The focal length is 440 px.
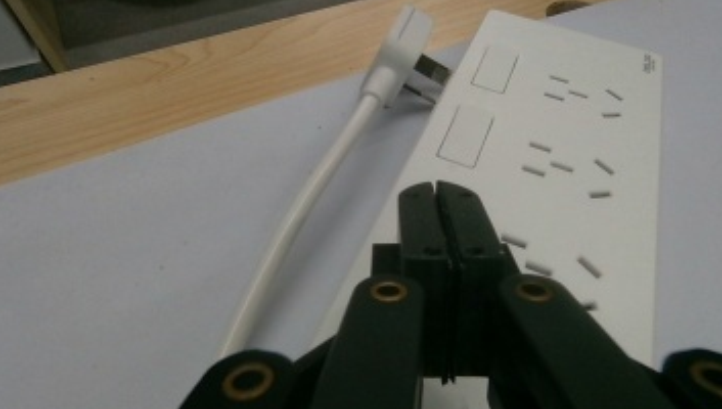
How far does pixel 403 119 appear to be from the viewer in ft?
0.666

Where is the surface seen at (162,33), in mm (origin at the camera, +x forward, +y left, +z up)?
(1344, 593, 513)

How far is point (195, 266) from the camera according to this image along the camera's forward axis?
0.158 metres

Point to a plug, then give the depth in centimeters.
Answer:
(403,43), 18.1 centimeters

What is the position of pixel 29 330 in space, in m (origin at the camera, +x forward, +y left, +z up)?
(0.145, 0.103, -0.039)

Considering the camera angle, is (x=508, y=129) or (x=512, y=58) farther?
(x=512, y=58)

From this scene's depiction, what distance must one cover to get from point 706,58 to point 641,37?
0.037 metres

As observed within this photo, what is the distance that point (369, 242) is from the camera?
121 mm

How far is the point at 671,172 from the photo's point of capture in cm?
18.5

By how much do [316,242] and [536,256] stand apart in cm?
7.7

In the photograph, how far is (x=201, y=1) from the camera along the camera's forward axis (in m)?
1.465

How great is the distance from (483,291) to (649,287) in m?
0.081

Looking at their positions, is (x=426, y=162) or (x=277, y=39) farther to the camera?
(x=277, y=39)

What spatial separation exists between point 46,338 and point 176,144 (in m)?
0.086

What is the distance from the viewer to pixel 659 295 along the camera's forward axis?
15.1 centimetres

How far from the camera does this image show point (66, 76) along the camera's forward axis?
0.825 feet

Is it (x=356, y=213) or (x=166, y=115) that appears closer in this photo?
(x=356, y=213)

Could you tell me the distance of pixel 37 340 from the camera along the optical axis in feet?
0.468
